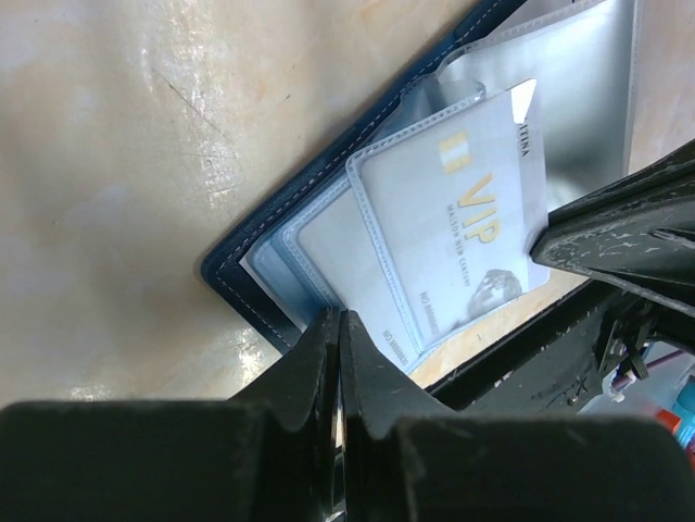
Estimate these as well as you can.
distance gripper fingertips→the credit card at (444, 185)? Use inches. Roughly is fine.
approx. 2 inches
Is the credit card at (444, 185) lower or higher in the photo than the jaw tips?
higher
